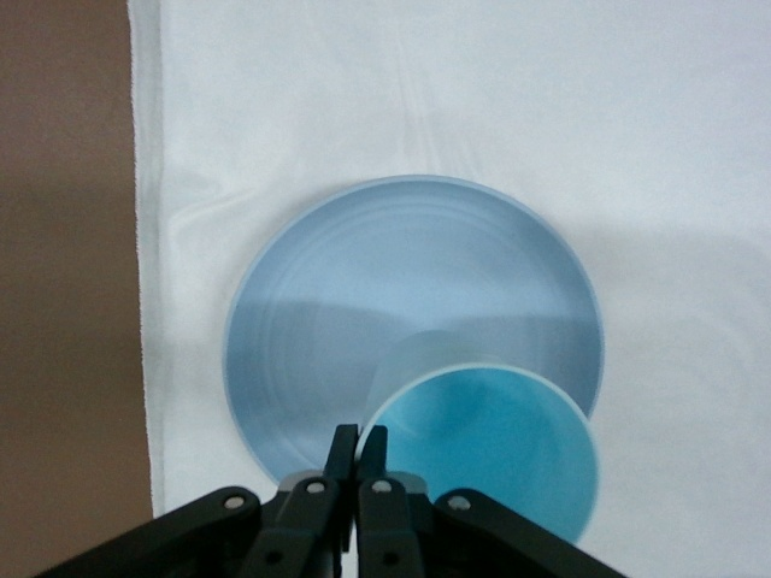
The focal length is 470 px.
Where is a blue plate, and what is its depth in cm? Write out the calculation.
Pixel: (398, 258)
Opposite edges: (224, 351), (585, 275)
Size in pixels = √((585 − 224)² + (351 − 275)²) = 369 px
Physical size ≈ 19.5 cm
Distance = focal length × physical size ÷ size in pixels = 470 × 19.5 ÷ 369 = 24.8 cm
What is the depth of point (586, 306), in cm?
25.6
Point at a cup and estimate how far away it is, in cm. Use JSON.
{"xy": [477, 422], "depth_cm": 22.3}
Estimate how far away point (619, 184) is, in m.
0.249
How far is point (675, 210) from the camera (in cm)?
25.4
